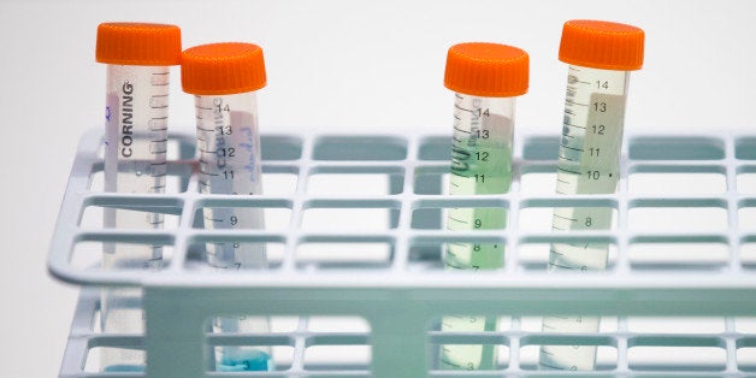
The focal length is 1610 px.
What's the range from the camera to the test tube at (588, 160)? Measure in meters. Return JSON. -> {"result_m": 0.43}
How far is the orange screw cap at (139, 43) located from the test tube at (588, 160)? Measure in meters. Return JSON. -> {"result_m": 0.12}
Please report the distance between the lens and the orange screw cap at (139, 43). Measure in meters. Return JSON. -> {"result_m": 0.42}
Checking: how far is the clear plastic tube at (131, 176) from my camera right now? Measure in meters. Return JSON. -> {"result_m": 0.44}
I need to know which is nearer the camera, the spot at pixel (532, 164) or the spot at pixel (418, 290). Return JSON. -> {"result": "spot at pixel (418, 290)"}
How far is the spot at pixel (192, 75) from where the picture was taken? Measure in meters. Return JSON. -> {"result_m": 0.41}
